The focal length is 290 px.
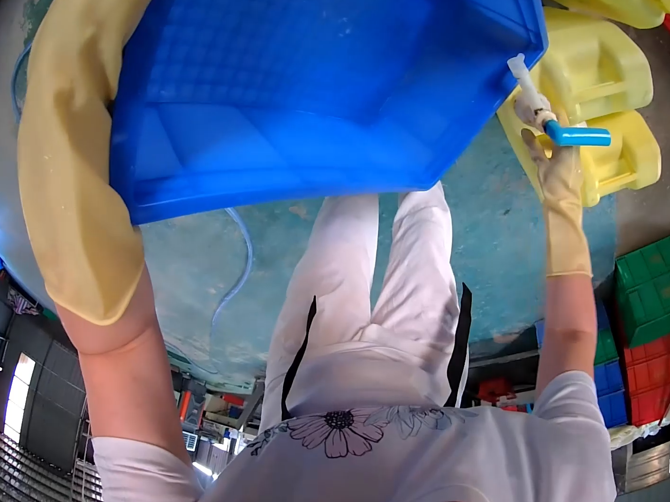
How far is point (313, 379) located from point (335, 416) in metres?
0.131

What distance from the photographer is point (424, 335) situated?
1.457 ft

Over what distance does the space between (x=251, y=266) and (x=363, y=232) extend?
1019 millimetres

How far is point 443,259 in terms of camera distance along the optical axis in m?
0.514

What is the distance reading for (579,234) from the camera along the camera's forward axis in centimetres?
31.0

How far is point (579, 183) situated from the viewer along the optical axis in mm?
318

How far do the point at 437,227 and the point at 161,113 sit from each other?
19.64 inches

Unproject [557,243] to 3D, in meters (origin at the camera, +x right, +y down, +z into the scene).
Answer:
(0.315, -0.017, 0.328)

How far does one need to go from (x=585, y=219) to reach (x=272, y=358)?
4.057 ft

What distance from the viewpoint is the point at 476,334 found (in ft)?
5.797

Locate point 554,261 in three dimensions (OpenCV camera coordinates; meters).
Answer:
(0.306, 0.009, 0.323)

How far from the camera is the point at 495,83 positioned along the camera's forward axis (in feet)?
1.168

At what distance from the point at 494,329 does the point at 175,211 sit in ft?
6.445

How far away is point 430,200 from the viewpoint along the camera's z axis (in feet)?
2.011

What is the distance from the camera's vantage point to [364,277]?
1.920 ft

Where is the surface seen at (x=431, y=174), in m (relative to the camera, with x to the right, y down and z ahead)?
(0.157, -0.128, 0.452)

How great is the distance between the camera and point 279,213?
3.876ft
